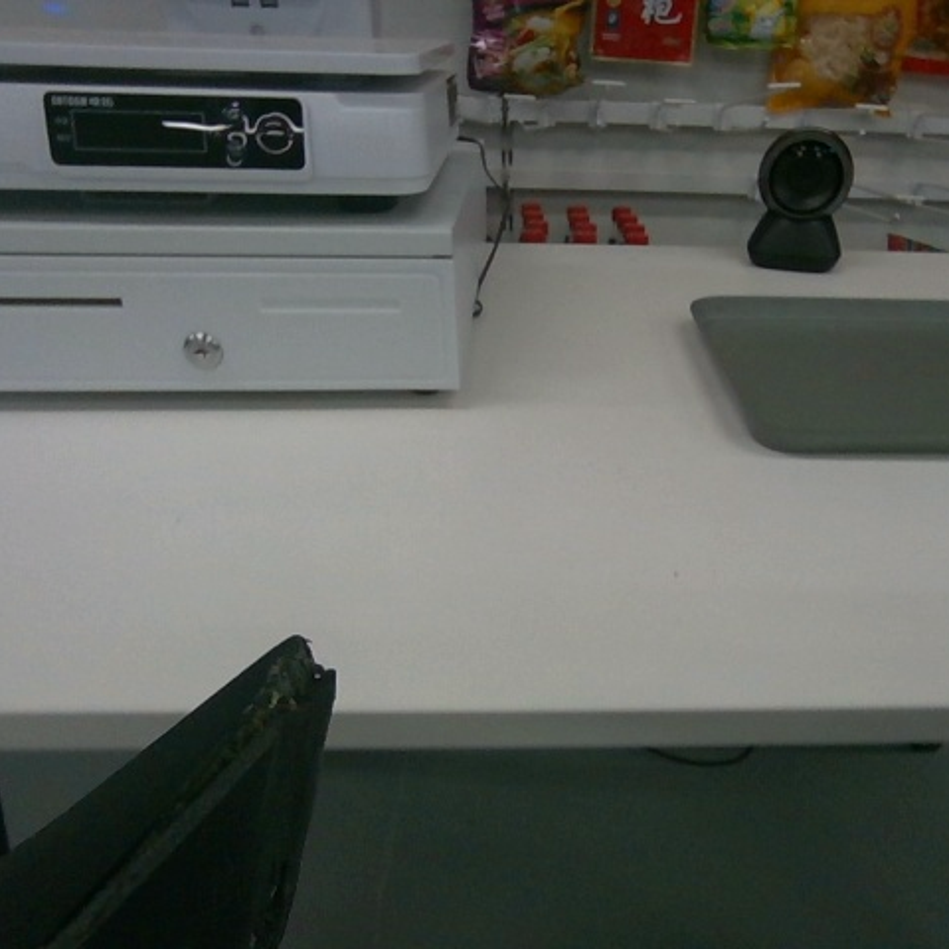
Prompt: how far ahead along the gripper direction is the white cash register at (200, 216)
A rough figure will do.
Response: ~38 cm

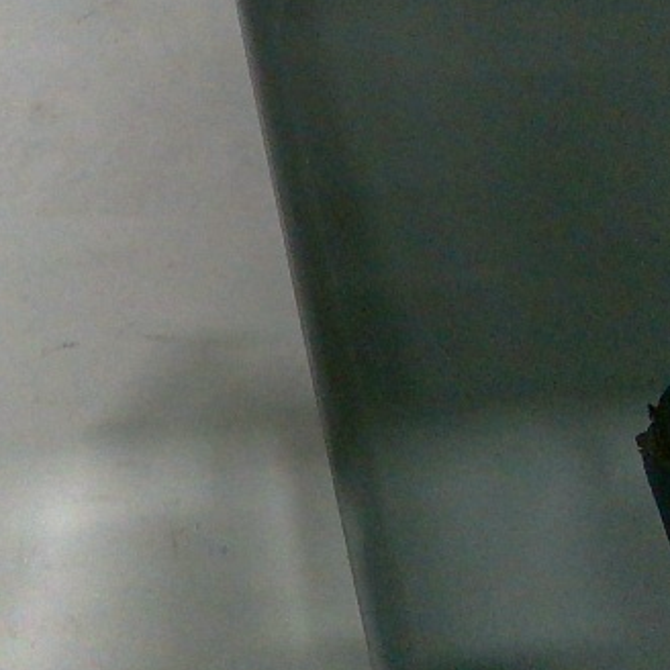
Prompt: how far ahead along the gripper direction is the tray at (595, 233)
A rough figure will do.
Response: ~5 cm

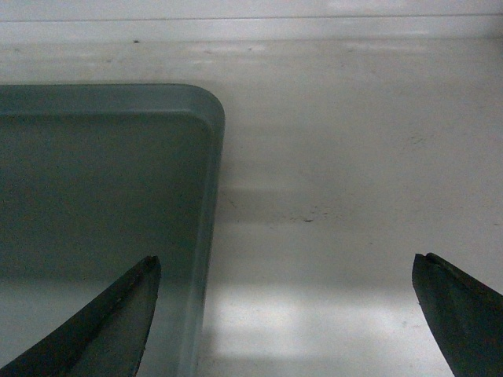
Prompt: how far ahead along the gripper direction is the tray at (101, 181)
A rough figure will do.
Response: ~8 cm

